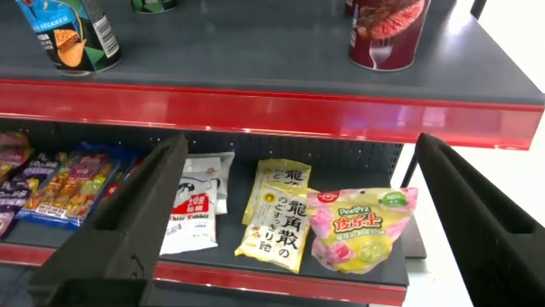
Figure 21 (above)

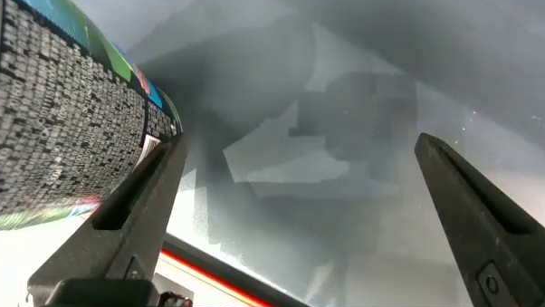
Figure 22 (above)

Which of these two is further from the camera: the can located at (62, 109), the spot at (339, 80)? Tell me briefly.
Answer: It would be the spot at (339, 80).
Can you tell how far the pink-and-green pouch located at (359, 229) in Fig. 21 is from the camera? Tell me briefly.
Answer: Somewhere near 51.8cm.
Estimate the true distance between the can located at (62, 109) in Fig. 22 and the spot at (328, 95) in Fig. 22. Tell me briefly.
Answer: About 12.2cm.
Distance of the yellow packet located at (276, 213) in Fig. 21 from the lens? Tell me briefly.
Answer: It's about 65.3cm away.
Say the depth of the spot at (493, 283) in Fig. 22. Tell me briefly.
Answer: The spot at (493, 283) in Fig. 22 sits about 7.6cm away.
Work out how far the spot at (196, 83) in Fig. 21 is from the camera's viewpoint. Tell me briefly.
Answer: Around 28.6cm.
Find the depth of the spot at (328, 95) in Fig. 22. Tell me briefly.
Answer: It's 16.2cm away.
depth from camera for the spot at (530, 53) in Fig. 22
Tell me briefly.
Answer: Roughly 17.7cm.
